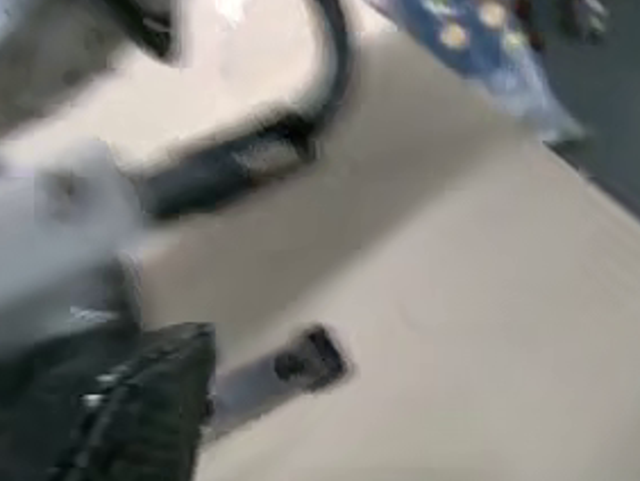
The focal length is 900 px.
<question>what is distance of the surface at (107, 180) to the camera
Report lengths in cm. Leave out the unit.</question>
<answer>14.5</answer>
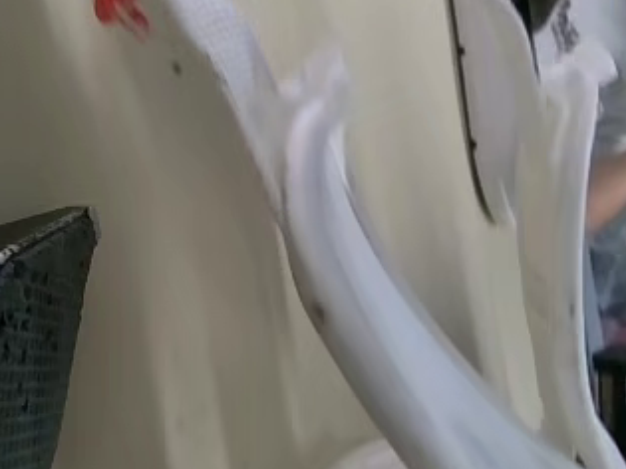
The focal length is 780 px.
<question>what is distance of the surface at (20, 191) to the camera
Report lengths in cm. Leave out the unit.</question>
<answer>9.9</answer>
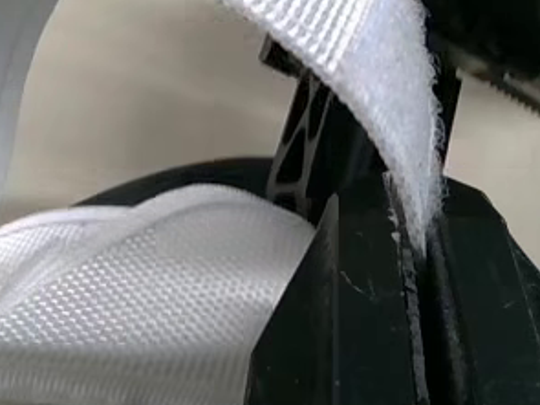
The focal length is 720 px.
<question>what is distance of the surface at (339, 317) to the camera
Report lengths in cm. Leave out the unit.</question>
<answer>6.4</answer>
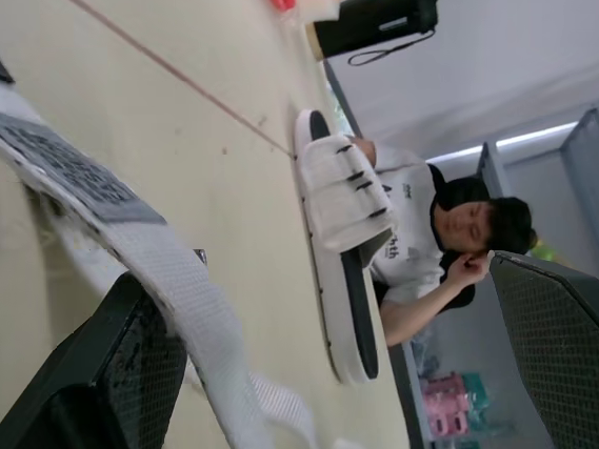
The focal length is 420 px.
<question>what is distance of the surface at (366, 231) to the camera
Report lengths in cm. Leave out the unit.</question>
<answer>35.0</answer>
